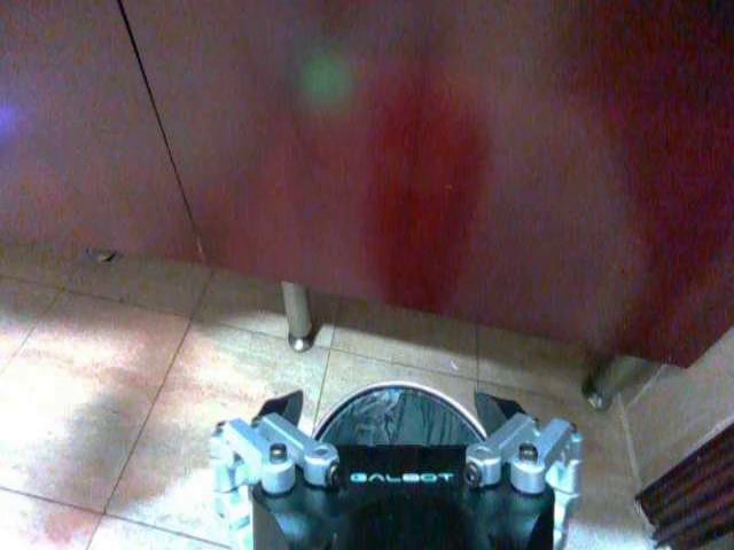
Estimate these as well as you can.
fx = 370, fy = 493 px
Operator: How far from the camera would you say the surface at <685, 488> is, in centimeters? Round it. Don't use digits.
Robot: fifty-five centimetres
Operator: The surface at <93, 390> is it farther from camera than the surface at <346, 50>?
Robot: yes
Operator: dist the surface at <114, 182> to the surface at <93, 390>, in centimeters? Round it. Don't use digits.
Robot: thirty-five centimetres
Operator: Not the pixel distance, the real one: how far is the surface at <685, 488> from the surface at <689, 217>, in centimeters? Round it. Don't use digits.
Robot: thirty-four centimetres
